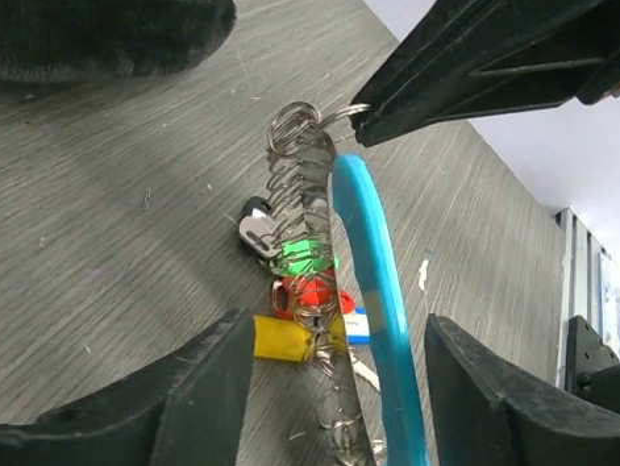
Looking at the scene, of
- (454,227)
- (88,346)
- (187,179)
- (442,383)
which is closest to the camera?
(442,383)

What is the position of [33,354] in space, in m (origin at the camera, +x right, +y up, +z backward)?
(-0.099, -0.044, -0.189)

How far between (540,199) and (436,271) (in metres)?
0.355

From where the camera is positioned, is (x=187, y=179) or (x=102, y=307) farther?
(x=187, y=179)

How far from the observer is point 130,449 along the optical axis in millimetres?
66

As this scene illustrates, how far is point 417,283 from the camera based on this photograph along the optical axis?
35.7 centimetres

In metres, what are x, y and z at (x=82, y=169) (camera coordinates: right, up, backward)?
(-0.103, 0.029, -0.244)

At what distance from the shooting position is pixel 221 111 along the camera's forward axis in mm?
325

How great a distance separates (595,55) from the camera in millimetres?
159

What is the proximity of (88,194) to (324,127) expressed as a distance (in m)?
0.122

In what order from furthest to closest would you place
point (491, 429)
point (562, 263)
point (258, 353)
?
point (562, 263) > point (258, 353) > point (491, 429)

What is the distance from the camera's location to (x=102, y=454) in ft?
0.192

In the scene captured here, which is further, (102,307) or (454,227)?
(454,227)

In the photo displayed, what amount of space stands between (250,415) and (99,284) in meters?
0.085

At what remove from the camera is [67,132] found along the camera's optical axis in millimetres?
249

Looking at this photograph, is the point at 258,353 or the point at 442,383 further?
the point at 258,353

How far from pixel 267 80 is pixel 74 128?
15.8cm

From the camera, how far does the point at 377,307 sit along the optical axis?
5.28 inches

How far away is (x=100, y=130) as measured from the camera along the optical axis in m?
0.261

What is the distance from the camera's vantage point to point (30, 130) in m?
0.238

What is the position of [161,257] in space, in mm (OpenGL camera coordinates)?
(-68, -12, -244)

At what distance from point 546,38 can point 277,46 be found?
0.281m

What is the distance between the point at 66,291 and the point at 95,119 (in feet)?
0.316
